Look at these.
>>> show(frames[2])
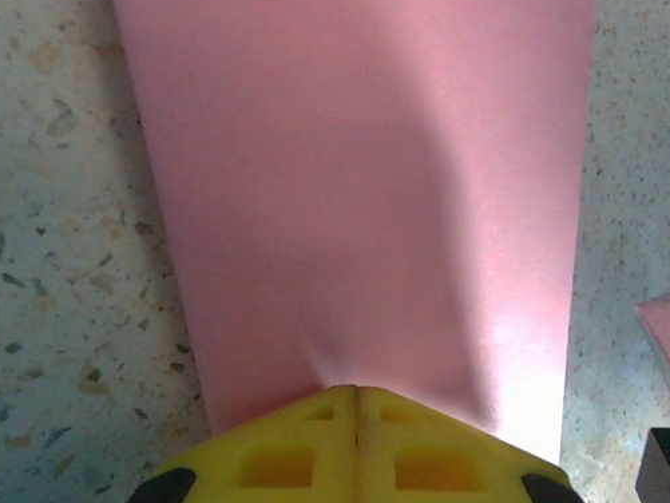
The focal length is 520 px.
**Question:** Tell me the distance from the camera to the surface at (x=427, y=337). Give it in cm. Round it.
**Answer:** 11

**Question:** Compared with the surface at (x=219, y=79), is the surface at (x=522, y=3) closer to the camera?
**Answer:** no

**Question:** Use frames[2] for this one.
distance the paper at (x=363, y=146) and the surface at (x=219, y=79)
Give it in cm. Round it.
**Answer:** 3

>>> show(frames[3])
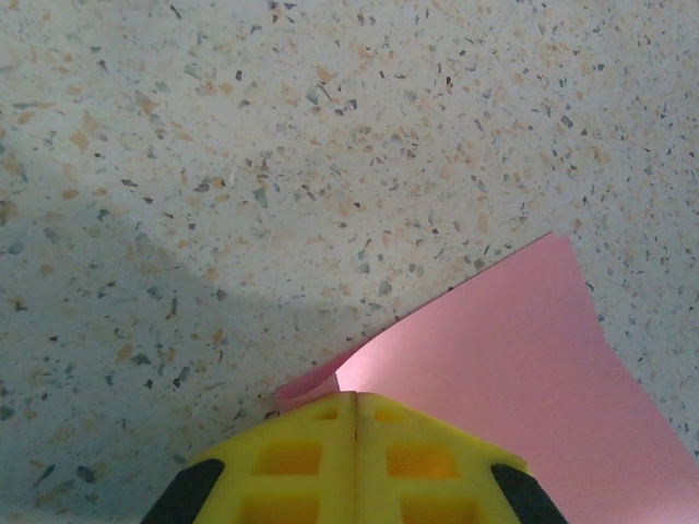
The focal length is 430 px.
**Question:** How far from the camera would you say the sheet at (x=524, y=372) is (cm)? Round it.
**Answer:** 12

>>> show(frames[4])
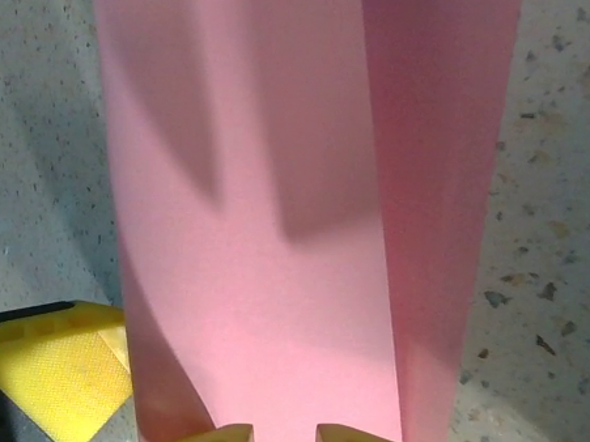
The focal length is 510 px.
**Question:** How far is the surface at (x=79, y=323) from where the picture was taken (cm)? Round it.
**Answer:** 18

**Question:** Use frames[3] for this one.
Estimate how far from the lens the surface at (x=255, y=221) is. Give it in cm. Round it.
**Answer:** 9

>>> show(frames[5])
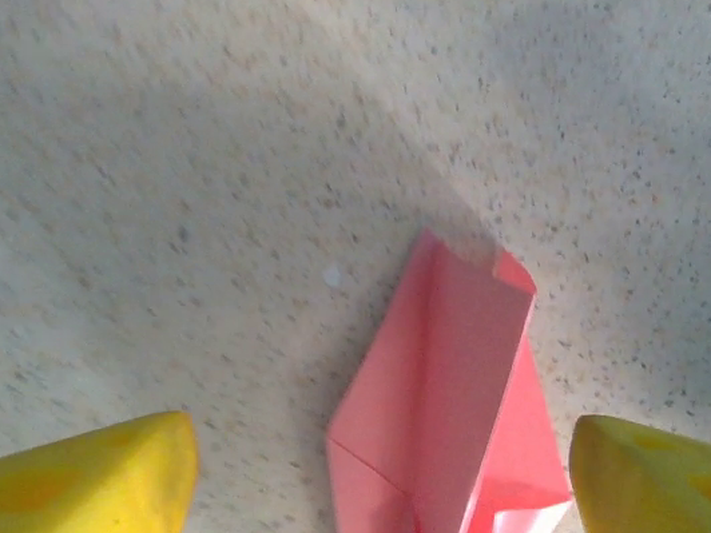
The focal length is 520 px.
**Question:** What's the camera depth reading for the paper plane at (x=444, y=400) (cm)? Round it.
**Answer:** 19

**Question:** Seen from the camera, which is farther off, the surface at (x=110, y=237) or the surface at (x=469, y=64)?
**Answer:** surface at (x=469, y=64)

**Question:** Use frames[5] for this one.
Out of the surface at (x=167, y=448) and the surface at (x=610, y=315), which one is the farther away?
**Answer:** surface at (x=610, y=315)

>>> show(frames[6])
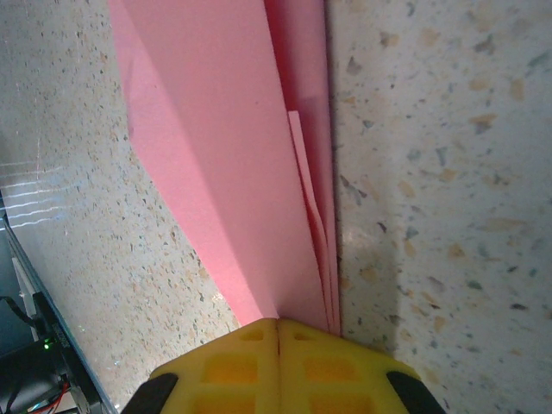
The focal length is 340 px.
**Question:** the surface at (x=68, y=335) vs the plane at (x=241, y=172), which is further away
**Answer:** surface at (x=68, y=335)

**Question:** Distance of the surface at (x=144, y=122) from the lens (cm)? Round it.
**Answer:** 12

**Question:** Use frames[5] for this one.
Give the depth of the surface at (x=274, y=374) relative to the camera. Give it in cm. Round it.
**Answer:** 21

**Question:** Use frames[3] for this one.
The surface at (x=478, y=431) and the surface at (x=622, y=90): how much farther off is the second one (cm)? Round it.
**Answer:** 4

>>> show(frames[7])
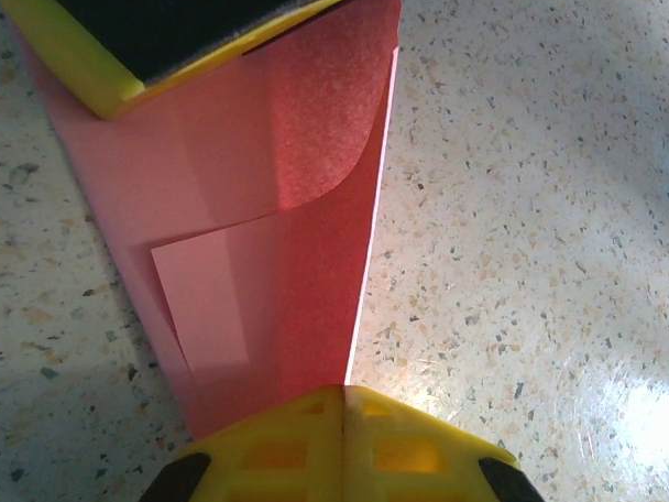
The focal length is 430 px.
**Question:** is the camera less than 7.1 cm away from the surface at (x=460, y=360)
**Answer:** no

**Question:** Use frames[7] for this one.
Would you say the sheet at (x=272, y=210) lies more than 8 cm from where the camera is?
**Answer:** yes

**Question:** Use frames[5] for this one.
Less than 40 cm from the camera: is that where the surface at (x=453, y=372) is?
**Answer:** yes

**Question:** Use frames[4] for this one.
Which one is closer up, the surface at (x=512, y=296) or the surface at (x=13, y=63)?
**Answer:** surface at (x=512, y=296)

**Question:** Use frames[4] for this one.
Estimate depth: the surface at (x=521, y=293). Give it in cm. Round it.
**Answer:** 10

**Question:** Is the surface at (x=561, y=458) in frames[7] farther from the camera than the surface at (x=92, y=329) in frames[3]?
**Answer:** yes

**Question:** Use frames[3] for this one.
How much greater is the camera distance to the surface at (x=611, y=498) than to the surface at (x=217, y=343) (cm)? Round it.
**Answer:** 4

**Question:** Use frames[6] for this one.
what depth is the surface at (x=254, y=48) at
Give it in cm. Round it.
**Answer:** 7

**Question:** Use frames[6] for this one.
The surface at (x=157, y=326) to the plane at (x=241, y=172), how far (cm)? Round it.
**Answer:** 11

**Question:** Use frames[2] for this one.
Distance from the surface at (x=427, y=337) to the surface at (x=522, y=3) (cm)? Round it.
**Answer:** 8

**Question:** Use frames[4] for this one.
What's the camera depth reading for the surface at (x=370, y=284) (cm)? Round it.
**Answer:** 12

